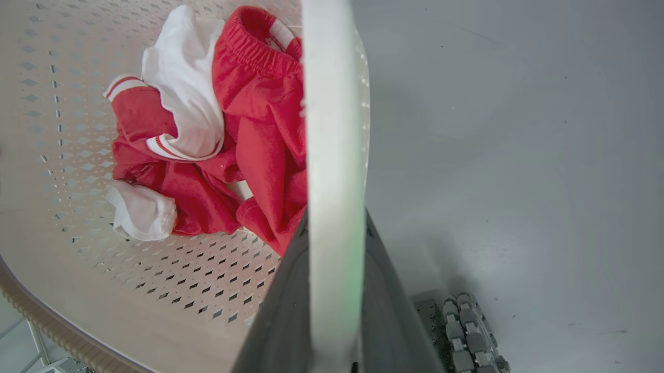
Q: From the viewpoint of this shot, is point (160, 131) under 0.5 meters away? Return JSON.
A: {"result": true}
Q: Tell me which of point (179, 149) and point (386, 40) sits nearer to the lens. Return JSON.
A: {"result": "point (179, 149)"}
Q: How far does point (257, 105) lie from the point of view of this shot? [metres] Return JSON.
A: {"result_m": 0.190}
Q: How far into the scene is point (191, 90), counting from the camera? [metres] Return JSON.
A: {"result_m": 0.221}
